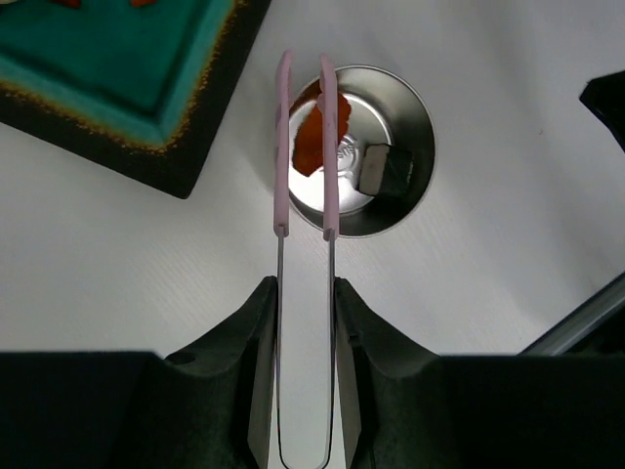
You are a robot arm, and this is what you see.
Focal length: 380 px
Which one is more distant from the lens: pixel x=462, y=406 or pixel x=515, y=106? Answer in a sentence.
Of pixel x=462, y=406 and pixel x=515, y=106, the more distant from the viewpoint is pixel x=515, y=106.
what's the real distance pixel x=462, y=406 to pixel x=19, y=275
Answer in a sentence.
Going straight from pixel x=462, y=406 to pixel x=19, y=275 covers 13.7 in.
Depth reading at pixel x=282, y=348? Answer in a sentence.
Looking through the camera, pixel x=282, y=348 is about 13.4 in away.
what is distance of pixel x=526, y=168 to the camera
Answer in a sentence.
From the viewpoint of this photo, pixel x=526, y=168 is 14.0 in away.
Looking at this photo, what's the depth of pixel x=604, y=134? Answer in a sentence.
In this image, the depth of pixel x=604, y=134 is roughly 14.4 in.
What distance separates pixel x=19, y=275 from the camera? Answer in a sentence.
In this image, the depth of pixel x=19, y=275 is roughly 11.3 in.
